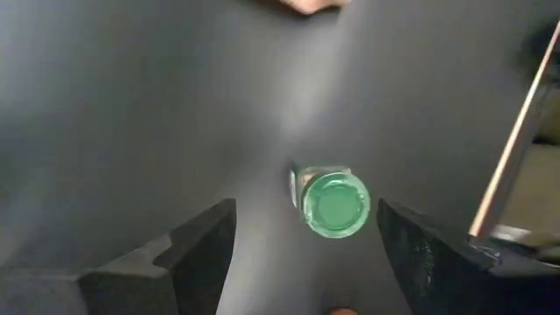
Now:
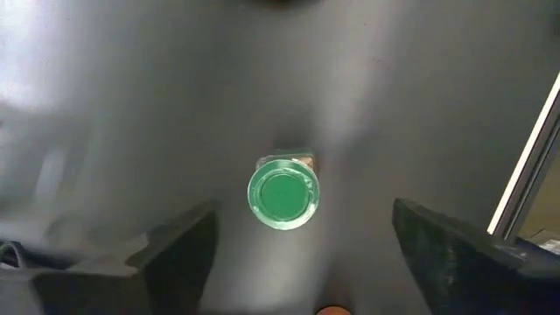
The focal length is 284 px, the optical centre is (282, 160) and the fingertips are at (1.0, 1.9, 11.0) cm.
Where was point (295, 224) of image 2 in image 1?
[344, 233]
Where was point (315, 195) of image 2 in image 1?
[365, 206]
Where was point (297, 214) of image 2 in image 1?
[347, 225]
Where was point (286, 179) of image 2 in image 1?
[342, 192]
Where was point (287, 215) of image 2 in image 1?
[339, 225]
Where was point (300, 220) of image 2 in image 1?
[349, 229]
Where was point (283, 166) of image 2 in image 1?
[339, 179]
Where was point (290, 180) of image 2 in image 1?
[345, 192]
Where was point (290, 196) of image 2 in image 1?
[344, 207]
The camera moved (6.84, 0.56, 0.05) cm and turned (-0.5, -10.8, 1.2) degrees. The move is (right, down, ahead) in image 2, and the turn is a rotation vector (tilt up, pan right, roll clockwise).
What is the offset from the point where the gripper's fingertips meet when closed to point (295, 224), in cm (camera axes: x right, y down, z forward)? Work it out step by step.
Same point in image 1: (344, 233)
Lens distortion: small
With the camera's turn undone = (344, 233) rotated by (0.5, 10.8, -1.2) degrees = (405, 233)
Parallax in x = 405 - 295 = 110 px
Pixels from centre = 405 - 282 = 123 px
Depth = (focal length * move right - pixels from centre * move ahead) / parallax = (284 * 6.84 - 123 * 0.05) / 110 = (1942.56 - 6.15) / 110 = 1936.41 / 110 = 17.6 cm
Right of the camera = (x - centre x) * depth / focal length = (295 - 282) * 17.6 / 284 = 0.8 cm
Down from the camera = (y - centre y) * depth / focal length = (224 - 160) * 17.6 / 284 = 4.0 cm
Offset = (right, down, depth) - fingertips = (0.8, 4.0, 17.6) - (1.0, 1.9, 11.0) = (-0.2, 2.1, 6.6) cm
Is that point where the fingertips would close? no
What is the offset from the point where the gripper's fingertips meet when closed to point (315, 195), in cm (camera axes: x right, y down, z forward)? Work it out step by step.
Same point in image 1: (365, 206)
Lens distortion: small
With the camera's turn undone = (365, 206) rotated by (0.5, 10.8, -1.2) degrees = (428, 204)
Parallax in x = 428 - 315 = 113 px
Pixels from centre = 428 - 282 = 146 px
Depth = (focal length * move right - pixels from centre * move ahead) / parallax = (284 * 6.84 - 146 * 0.05) / 113 = (1942.56 - 7.3) / 113 = 1935.26 / 113 = 17.1 cm
Right of the camera = (x - centre x) * depth / focal length = (315 - 282) * 17.1 / 284 = 2.0 cm
Down from the camera = (y - centre y) * depth / focal length = (195 - 160) * 17.1 / 284 = 2.1 cm
Offset = (right, down, depth) - fingertips = (2.0, 2.1, 17.1) - (1.0, 1.9, 11.0) = (1.0, 0.2, 6.1) cm
Is that point where the fingertips would close? no
